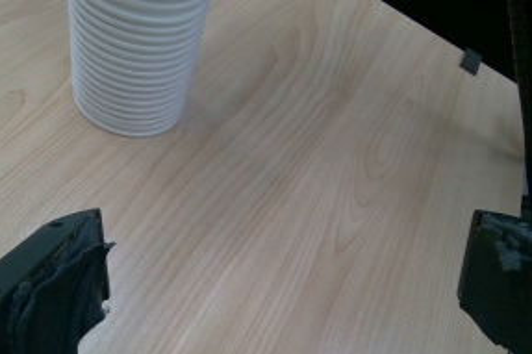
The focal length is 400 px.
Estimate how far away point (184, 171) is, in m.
0.255
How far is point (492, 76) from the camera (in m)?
0.449
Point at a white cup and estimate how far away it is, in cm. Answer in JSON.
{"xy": [134, 36], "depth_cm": 19.9}
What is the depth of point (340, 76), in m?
0.359
